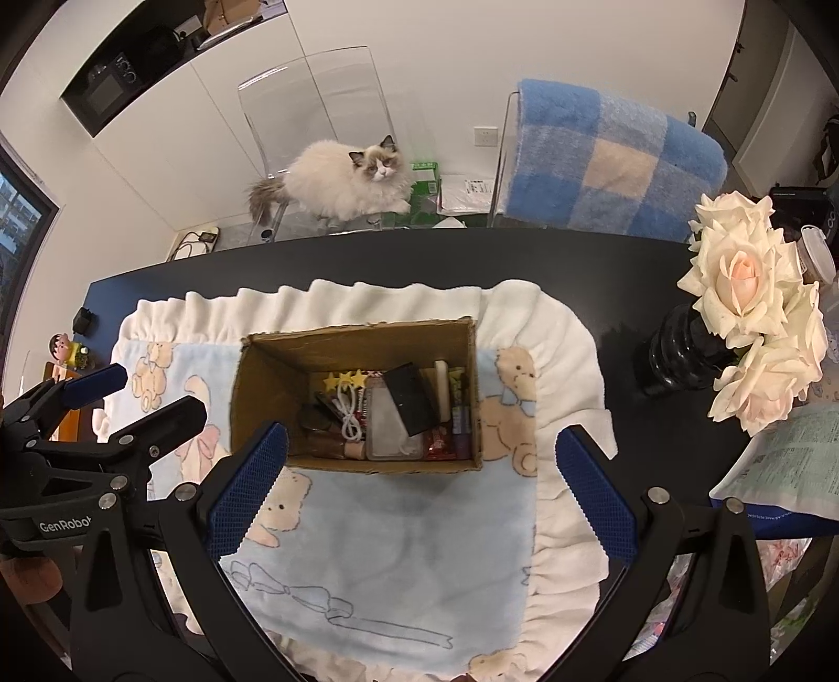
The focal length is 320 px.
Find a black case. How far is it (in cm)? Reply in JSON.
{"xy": [412, 398], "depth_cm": 30.6}
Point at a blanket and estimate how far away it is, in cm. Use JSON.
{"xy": [398, 534], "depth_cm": 29.4}
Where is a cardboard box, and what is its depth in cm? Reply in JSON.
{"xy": [362, 398], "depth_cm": 34.2}
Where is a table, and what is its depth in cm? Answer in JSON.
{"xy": [602, 262], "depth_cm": 38.4}
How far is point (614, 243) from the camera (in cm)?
39.3
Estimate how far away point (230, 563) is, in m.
0.29
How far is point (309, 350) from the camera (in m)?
0.28
